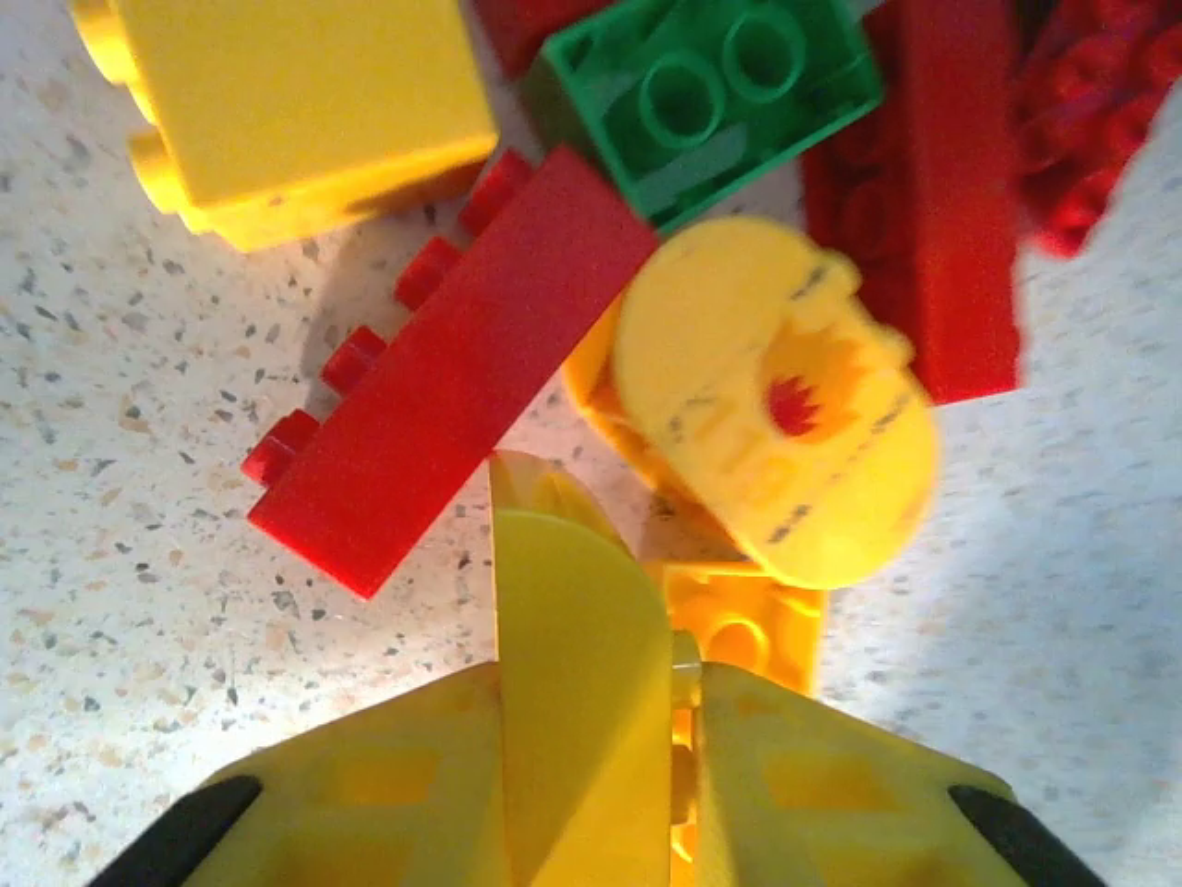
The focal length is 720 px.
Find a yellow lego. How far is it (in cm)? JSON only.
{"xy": [305, 115], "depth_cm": 8.5}
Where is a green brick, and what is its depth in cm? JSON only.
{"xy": [687, 97], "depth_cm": 11.1}
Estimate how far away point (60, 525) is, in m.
0.111
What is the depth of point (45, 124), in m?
0.104
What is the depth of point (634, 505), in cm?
13.7
